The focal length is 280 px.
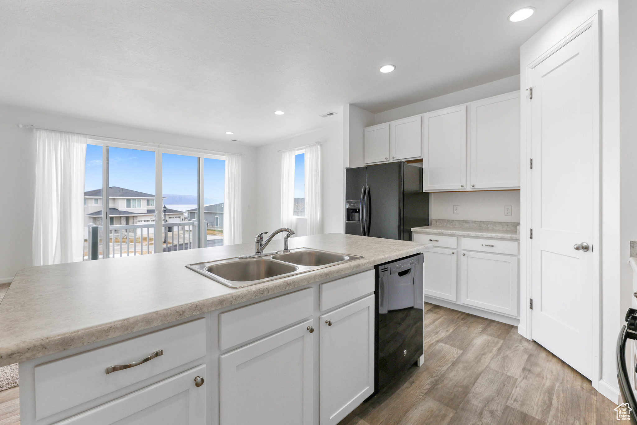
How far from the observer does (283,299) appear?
113cm

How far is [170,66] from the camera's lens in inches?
108

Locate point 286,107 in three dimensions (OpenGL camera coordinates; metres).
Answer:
(-0.46, 1.52, -3.97)

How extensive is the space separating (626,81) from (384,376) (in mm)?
2214

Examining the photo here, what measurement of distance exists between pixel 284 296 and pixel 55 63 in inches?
131

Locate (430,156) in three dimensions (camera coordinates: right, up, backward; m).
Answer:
(1.38, 0.68, -3.37)

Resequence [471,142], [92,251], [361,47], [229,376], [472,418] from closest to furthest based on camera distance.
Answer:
1. [229,376]
2. [472,418]
3. [361,47]
4. [471,142]
5. [92,251]

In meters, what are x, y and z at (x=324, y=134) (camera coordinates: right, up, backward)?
(0.10, 1.42, -4.98)

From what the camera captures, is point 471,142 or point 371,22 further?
point 471,142

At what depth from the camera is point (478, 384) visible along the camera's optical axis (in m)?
1.83

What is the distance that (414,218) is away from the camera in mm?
3395

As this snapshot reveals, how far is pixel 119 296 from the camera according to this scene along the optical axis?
0.91m

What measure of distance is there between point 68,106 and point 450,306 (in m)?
5.62

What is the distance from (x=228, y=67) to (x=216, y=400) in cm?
287

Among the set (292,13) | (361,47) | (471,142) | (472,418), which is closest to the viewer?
(472,418)

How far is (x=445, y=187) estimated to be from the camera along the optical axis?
3279mm

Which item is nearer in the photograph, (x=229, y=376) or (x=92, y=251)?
(x=229, y=376)

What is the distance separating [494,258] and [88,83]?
4.74 m

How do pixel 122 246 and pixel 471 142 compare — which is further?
pixel 122 246

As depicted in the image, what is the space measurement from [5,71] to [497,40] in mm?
4746

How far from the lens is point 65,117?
4227mm

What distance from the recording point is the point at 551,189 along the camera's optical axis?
6.97 ft

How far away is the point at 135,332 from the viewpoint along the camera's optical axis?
0.77m
